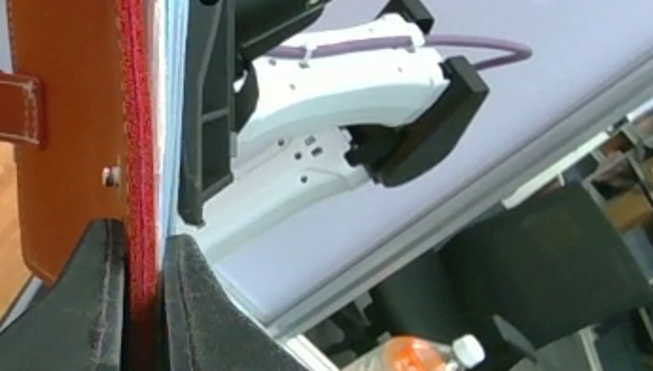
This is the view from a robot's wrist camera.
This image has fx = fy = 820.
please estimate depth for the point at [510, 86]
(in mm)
about 891 mm
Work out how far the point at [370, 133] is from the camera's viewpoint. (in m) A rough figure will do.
about 0.60 m
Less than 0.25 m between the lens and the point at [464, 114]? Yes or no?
no
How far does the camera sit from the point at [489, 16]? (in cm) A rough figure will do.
about 85 cm
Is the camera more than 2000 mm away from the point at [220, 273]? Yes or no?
no
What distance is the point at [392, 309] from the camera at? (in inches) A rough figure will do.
about 98 in
